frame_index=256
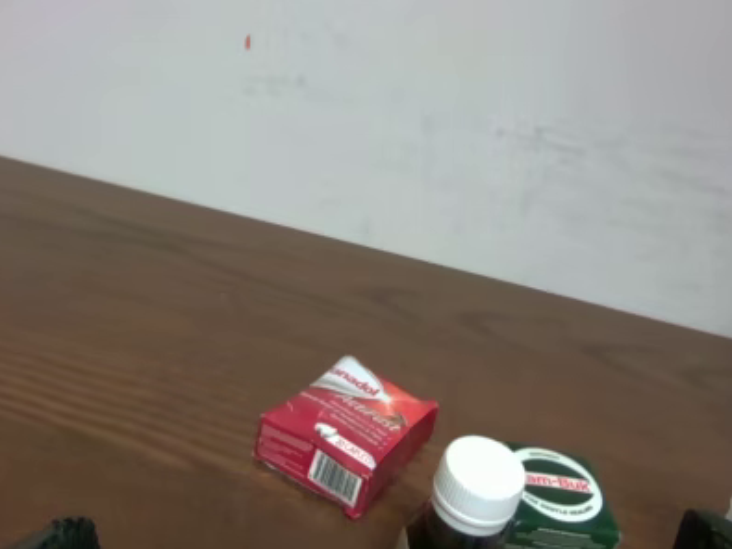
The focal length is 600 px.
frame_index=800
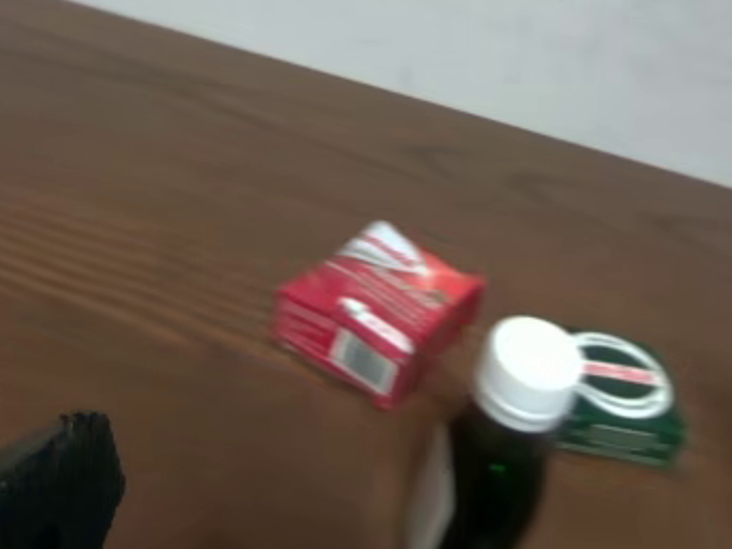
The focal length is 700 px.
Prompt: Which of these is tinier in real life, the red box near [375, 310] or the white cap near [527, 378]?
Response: The white cap

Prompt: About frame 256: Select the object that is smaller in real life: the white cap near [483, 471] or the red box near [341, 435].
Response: The white cap

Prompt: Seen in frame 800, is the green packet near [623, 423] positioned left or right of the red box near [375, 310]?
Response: Right

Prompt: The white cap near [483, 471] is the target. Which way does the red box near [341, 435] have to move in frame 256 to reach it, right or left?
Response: Right

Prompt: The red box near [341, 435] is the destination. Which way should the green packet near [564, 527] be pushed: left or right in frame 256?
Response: Left

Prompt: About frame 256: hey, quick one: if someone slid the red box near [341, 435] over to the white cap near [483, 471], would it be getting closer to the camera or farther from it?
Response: Closer

